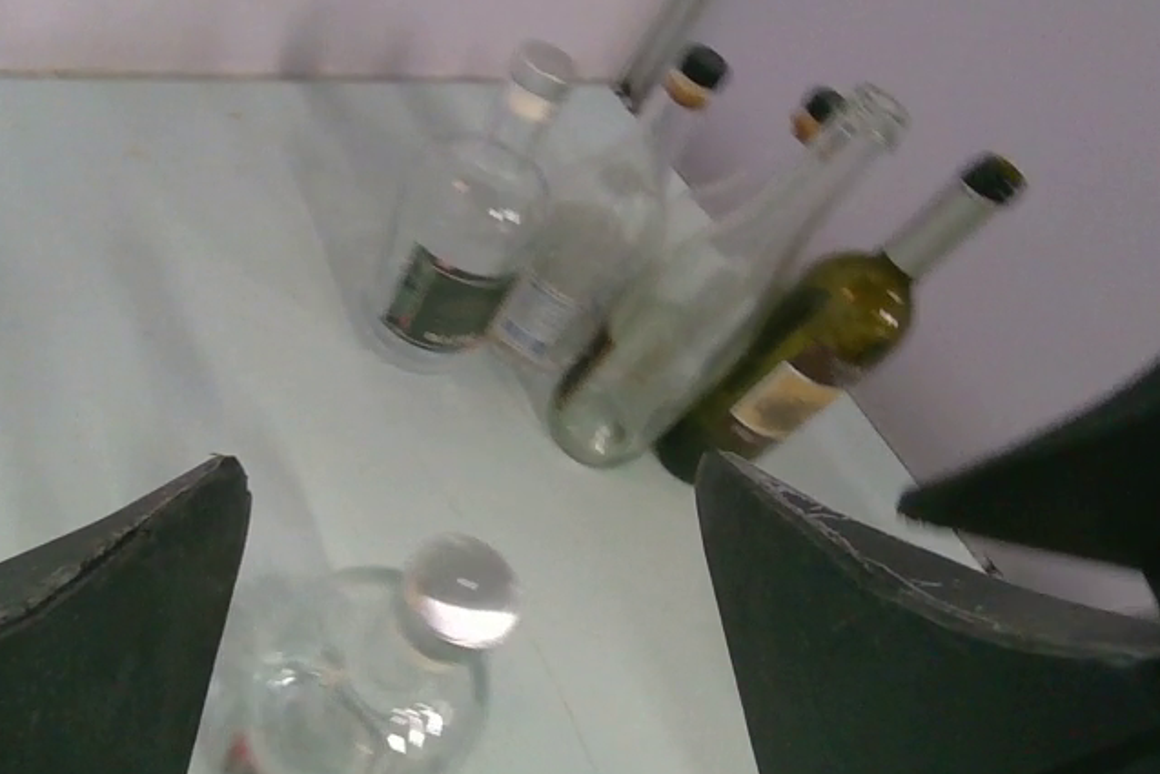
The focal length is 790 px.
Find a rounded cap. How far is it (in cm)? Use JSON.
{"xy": [457, 576], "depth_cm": 22.0}
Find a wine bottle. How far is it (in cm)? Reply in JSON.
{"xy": [838, 321], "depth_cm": 45.9}
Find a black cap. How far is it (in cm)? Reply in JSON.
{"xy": [705, 66], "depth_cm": 42.9}
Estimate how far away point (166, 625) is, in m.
0.112
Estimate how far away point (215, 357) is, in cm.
50.4
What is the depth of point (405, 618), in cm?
21.7
